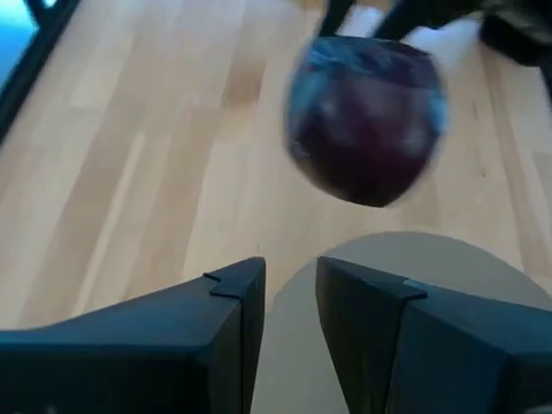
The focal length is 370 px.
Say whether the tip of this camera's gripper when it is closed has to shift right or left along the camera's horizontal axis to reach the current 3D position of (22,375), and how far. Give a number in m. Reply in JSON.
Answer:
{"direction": "left", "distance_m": 0.029}

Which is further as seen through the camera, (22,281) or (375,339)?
(22,281)

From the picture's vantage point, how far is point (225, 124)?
48.2 cm

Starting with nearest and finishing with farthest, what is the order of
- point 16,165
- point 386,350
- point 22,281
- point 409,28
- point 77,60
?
1. point 386,350
2. point 409,28
3. point 22,281
4. point 16,165
5. point 77,60

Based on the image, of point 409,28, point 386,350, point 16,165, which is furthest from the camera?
point 16,165

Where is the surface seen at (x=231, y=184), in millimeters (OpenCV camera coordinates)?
(-53, -27, 440)

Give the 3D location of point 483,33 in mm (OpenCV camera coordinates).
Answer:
(119, -100, 219)

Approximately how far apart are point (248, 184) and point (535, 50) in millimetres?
297

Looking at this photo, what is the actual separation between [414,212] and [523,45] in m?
0.260

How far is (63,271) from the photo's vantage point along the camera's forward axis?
1.191 ft

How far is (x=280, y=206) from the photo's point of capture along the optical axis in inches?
17.09

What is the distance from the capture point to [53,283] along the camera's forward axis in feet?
1.168

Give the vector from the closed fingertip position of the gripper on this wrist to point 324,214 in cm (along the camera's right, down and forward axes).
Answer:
(5.1, -1.1, 32.7)

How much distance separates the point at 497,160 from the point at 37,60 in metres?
0.625

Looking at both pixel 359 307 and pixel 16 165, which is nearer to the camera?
pixel 359 307

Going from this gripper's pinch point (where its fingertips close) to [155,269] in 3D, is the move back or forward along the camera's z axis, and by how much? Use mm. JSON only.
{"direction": "forward", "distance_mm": 268}

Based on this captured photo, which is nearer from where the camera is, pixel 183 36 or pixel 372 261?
pixel 372 261

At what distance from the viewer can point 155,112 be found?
1.564ft

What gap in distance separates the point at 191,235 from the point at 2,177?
225 millimetres

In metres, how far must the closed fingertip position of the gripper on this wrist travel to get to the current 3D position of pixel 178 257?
0.300

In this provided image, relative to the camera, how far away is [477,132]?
0.532m

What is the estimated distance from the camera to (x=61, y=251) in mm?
373

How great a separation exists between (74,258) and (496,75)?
0.650m

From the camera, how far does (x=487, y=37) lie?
218mm

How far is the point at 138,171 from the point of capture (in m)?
0.431

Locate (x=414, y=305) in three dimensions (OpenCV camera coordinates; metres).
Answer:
(0.023, 0.017, 0.063)

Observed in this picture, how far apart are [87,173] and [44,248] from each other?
0.324ft
